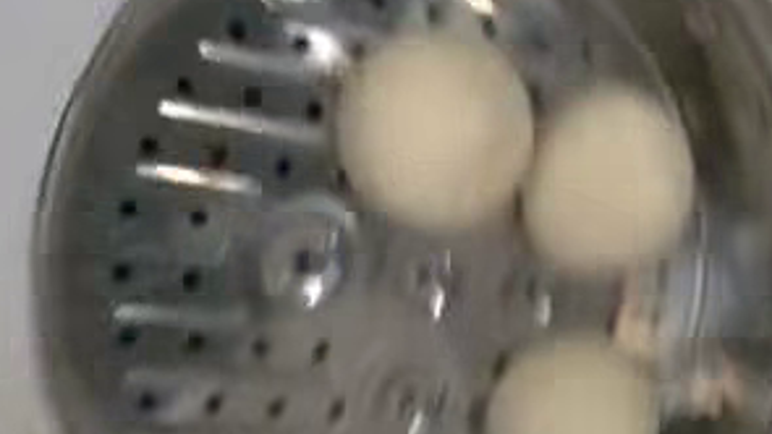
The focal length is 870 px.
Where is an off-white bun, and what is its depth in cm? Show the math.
Location: (435, 108)
Opposite edges: (435, 35), (435, 231)
Span in the image = 231 - 35 = 196 px
Actual span ~ 7.1 cm
Depth = focal length * actual span / span in the image = 870 * 7.1 / 196 = 31.5 cm
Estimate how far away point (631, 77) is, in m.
0.375
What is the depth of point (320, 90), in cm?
32.7
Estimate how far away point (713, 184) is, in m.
0.381
